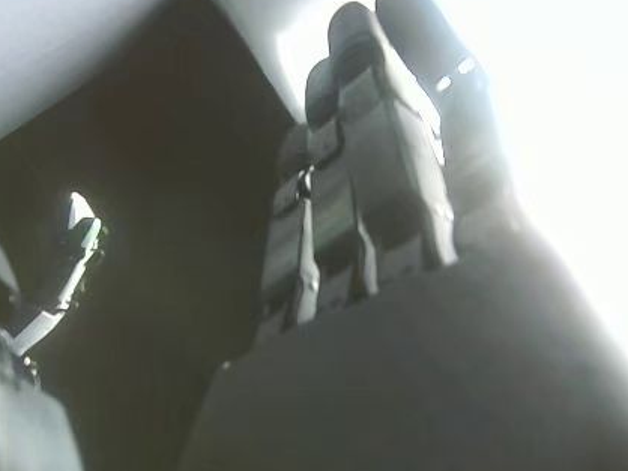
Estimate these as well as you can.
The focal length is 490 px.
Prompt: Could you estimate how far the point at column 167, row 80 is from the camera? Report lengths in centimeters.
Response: About 93.5 centimeters.

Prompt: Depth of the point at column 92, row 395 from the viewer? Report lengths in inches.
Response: 36.4 inches or so.

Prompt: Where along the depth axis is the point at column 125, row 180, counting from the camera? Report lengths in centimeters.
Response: Estimated at 94.4 centimeters.

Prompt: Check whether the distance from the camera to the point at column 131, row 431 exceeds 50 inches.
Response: No

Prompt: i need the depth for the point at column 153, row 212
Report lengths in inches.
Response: Somewhere near 37.2 inches.

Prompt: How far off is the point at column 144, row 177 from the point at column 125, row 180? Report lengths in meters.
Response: Around 0.036 meters, point to point.

